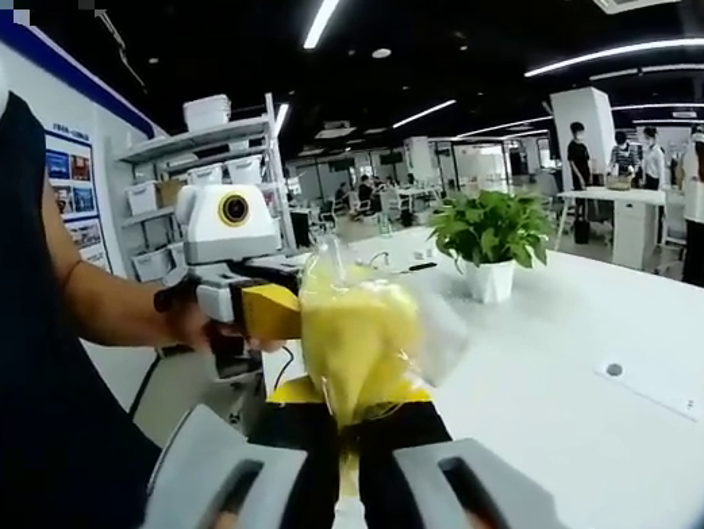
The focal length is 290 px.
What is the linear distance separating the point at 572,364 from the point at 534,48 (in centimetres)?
400.1

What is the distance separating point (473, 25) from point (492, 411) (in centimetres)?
344.6

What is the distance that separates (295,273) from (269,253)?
1.77 inches

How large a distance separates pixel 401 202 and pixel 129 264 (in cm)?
458.3

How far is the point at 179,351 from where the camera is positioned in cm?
233.4

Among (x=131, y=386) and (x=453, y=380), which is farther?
(x=131, y=386)

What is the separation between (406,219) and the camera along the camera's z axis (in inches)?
206.39

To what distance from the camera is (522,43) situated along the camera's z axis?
2.27m

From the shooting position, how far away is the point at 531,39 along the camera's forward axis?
2.12 metres

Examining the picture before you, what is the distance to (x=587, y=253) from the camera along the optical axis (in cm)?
264.1

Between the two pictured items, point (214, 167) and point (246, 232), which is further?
point (214, 167)

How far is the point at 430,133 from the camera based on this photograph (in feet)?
17.24

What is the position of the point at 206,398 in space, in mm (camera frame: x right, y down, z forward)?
(-1009, 947, 1643)

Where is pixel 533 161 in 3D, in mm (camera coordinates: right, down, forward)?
(3539, -1947, 4475)

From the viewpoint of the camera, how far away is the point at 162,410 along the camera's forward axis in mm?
1512

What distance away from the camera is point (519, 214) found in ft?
2.14

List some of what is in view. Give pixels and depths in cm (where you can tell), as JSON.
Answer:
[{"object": "small round cap", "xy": [612, 370]}, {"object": "potted plant", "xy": [491, 242], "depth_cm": 63.9}, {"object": "white table", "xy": [592, 416]}]

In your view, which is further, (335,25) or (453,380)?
(335,25)
